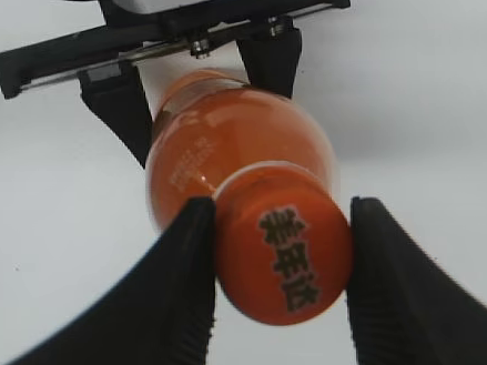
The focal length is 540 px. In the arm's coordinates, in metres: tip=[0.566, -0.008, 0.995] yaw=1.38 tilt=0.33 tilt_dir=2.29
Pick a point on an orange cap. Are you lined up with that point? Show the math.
Orange cap: at (285, 260)
Where the gripper would land: (284, 241)
Offset right in the image ~ -0.003 m
Offset up in the image ~ 0.000 m
Image right, in the arm's axes = (cos(yaw), sin(yaw)) = (cos(1.38), sin(1.38)) = (0.190, 0.982)
Image up, in the arm's axes = (-sin(yaw), cos(yaw)) = (-0.982, 0.190)
Move = offset right * image right + offset up * image up = -0.003 * (0.190, 0.982) + 0.000 * (-0.982, 0.190) = (-0.001, -0.003) m
New position = tip + move = (0.566, -0.008) + (-0.001, -0.003) = (0.565, -0.011) m
Length of the move = sqrt((-0.001)**2 + (-0.003)**2) = 0.003 m
Lined up (within 0.02 m)? 0.003 < 0.02, so yes
